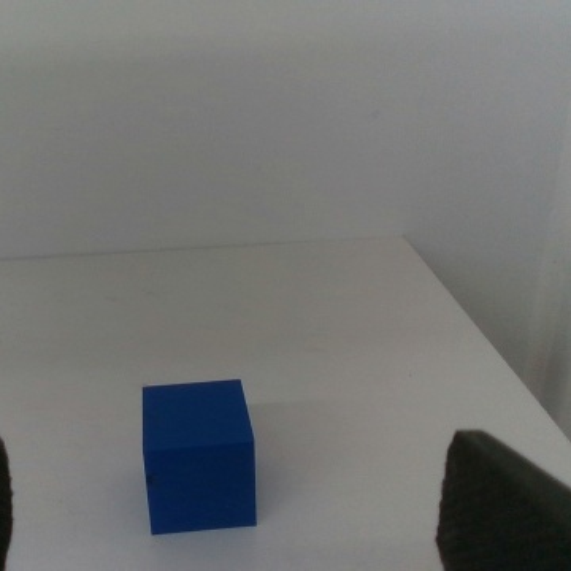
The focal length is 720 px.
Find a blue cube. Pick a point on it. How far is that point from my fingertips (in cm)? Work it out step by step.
Where the fingertips would meet: pixel (223, 482), depth ≈ 11.9 cm
Blue cube: pixel (195, 417), depth ≈ 33.2 cm
Ahead = object depth − fingertip depth = 33.2 − 11.9 = 21.3 cm
Right of the fingertips ≈ 0.0 cm
Down from the fingertips ≈ 2.8 cm
Total distance = √(ahead² + right² + down²) = √(21.3² + 0.0² + 2.8²) = 21.5 cm
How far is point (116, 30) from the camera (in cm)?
58.2
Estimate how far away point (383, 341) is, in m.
0.487
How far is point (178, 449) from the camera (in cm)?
31.2
